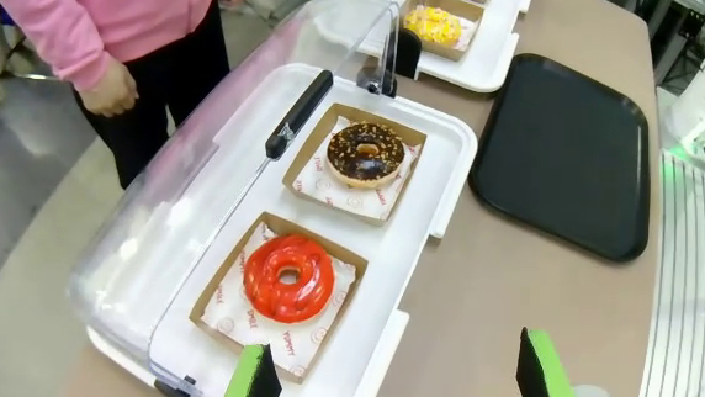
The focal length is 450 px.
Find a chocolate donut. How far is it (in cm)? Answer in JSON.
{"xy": [366, 152], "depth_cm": 53.5}
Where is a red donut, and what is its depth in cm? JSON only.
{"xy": [284, 302], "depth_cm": 41.9}
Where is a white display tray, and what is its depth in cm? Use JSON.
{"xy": [481, 70], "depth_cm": 66.4}
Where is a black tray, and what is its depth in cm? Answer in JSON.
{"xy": [563, 158], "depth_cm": 59.4}
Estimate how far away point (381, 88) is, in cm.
56.7
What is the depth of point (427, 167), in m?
0.56
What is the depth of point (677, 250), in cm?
66.8
